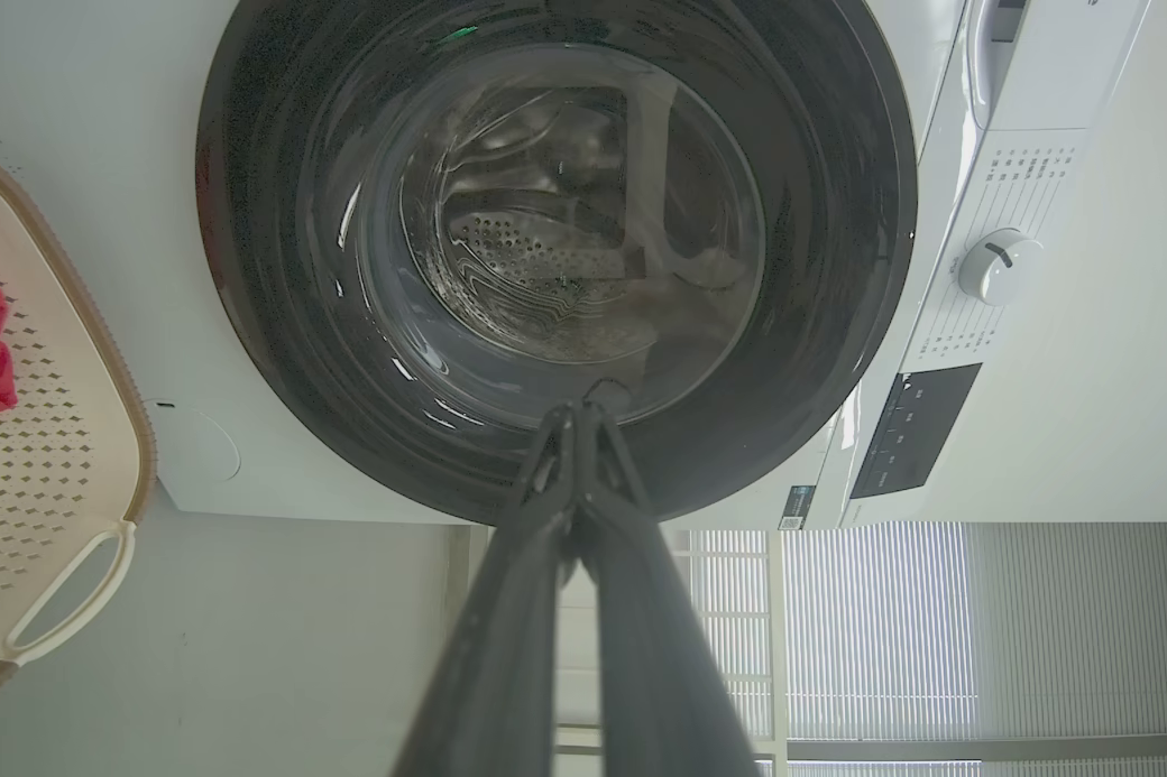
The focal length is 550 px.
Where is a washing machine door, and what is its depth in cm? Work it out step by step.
Position in the image: (267, 279)
Edges: (210, 262), (907, 262)
Size in pixels = 907 − 210 = 697 px
Real size ≈ 49.3 cm
Distance = focal length × real size ÷ size in pixels = 550 × 49.3 ÷ 697 = 38.9 cm
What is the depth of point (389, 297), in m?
0.459
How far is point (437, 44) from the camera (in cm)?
34.5
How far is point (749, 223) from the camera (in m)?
0.413
